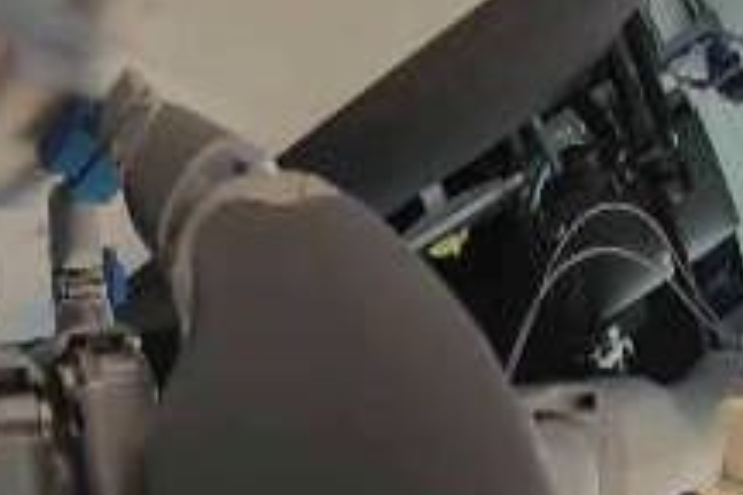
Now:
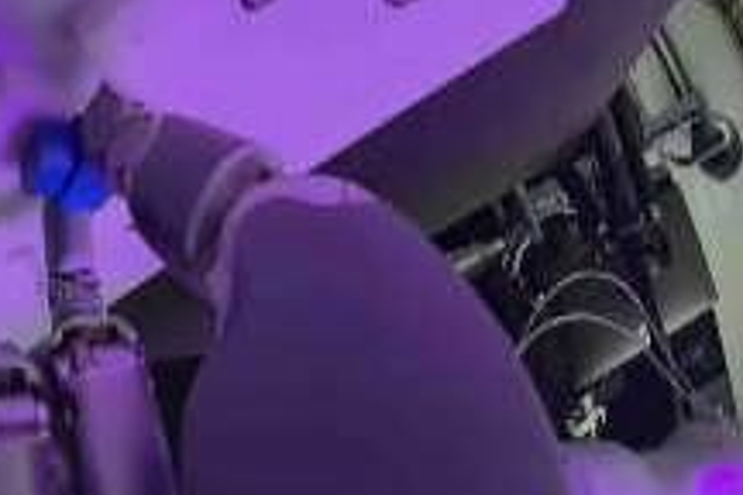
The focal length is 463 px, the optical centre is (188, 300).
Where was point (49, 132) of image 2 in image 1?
[74, 111]
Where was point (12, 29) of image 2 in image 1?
[23, 13]
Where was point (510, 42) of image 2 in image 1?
out of view
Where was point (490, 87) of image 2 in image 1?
[502, 20]
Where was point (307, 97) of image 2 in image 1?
[321, 47]
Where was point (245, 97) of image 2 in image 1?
[260, 54]
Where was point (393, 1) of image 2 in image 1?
out of view
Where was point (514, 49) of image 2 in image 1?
out of view
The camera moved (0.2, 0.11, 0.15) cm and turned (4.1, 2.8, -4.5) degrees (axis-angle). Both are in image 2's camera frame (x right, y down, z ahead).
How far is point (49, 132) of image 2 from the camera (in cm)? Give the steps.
In image 1: (74, 111)
Lens distortion: too large to triangulate
Depth ≈ 11.8 cm
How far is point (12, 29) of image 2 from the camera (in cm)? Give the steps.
In image 1: (23, 13)
Lens distortion: too large to triangulate
Depth ≈ 9.4 cm
